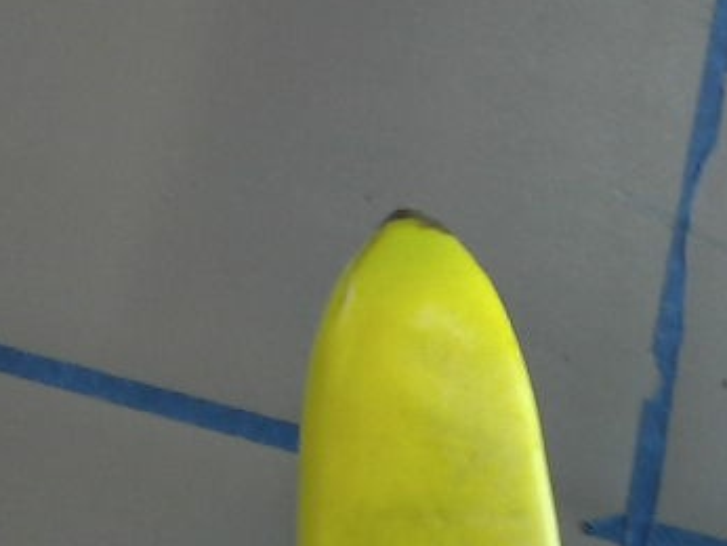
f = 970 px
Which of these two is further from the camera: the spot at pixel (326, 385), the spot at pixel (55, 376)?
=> spot at pixel (55, 376)
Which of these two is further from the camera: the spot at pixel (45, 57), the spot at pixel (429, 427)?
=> spot at pixel (45, 57)
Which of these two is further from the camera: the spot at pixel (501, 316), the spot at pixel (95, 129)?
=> spot at pixel (95, 129)
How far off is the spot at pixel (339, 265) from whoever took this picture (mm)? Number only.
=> 366
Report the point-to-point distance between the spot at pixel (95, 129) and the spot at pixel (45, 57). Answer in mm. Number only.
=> 40
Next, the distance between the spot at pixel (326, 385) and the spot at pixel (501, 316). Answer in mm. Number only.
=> 29
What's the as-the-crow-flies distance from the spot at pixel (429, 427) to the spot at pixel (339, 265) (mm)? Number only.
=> 236
